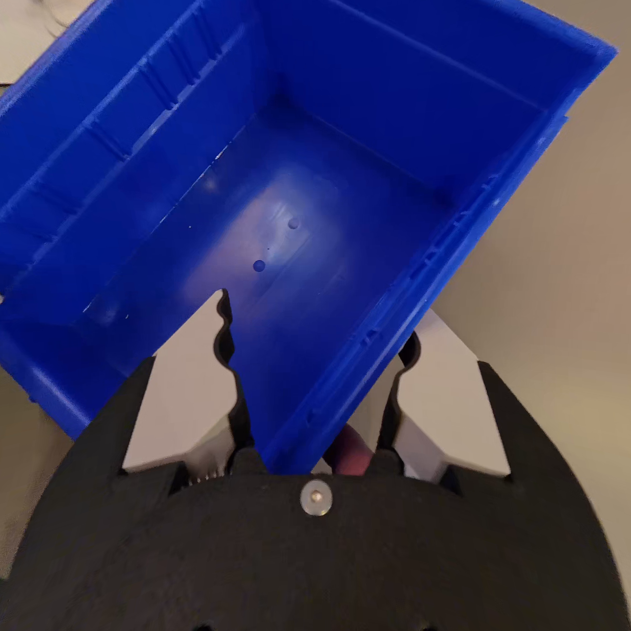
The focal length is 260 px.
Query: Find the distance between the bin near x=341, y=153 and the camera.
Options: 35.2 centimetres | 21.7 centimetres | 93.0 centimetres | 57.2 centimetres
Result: 21.7 centimetres
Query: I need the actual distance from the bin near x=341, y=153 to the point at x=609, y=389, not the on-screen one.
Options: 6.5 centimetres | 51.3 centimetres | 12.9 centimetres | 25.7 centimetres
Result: 25.7 centimetres
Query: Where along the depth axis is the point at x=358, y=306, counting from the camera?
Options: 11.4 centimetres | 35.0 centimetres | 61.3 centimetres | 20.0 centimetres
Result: 20.0 centimetres
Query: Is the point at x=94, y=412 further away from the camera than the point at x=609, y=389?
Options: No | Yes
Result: No
